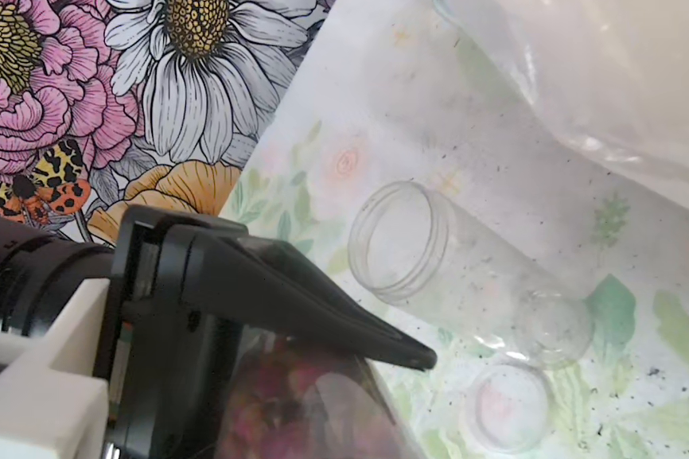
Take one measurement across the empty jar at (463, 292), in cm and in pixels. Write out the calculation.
True span ≈ 5.2 cm
Edges: (439, 327), (501, 239)
Span in pixels = √((501 − 439)² + (327 − 239)²) = 108 px
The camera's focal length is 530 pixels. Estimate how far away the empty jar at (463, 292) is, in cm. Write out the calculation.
Depth = focal length × true span ÷ span in pixels = 530 × 5.2 ÷ 108 = 25.5 cm
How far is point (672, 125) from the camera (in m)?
0.128
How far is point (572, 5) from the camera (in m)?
0.118
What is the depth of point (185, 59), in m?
0.637
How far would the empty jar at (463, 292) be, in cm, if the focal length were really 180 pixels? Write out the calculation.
Depth = focal length × true span ÷ span in pixels = 180 × 5.2 ÷ 108 = 8.7 cm
